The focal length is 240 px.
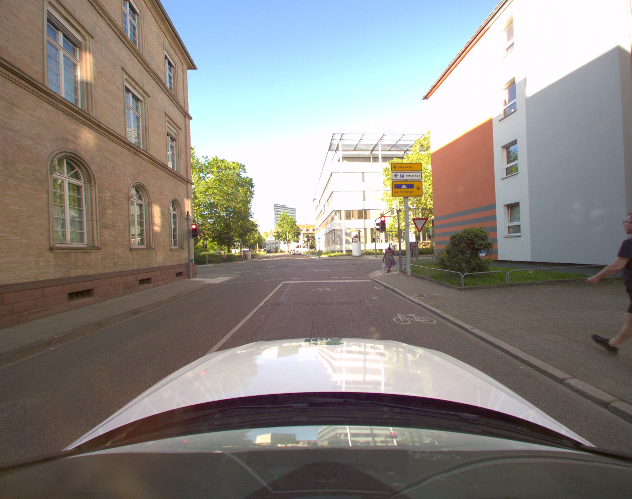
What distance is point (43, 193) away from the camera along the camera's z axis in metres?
6.21

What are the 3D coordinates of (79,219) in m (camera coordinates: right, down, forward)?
(-7.77, -0.92, 7.62)

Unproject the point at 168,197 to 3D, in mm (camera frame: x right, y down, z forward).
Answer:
(-7991, -2642, 12454)

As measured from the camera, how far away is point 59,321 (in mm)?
5647

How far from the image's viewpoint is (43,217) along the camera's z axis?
6.19 metres

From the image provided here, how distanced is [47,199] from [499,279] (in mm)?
13630

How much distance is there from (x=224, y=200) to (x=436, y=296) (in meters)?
32.3

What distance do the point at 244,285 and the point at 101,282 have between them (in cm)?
501

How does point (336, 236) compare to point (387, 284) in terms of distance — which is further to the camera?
point (336, 236)

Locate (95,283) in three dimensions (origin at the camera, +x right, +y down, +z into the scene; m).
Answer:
(-7.25, 1.11, 7.63)

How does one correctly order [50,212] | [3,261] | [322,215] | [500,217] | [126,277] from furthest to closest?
[322,215] > [500,217] > [126,277] > [50,212] > [3,261]

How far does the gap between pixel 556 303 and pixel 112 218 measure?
43.8ft

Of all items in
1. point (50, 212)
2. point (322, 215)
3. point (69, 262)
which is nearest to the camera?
point (50, 212)

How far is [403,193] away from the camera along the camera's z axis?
36.5 ft

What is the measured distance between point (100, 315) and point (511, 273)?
42.6 feet

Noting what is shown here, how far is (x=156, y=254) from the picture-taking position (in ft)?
36.3

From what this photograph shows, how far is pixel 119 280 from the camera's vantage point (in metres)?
8.66

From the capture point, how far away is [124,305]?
724 centimetres

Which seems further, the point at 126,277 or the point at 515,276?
the point at 126,277

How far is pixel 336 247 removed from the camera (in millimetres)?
47060

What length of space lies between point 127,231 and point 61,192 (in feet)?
8.40

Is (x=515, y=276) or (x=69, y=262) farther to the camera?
(x=515, y=276)

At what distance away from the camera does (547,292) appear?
21.2ft
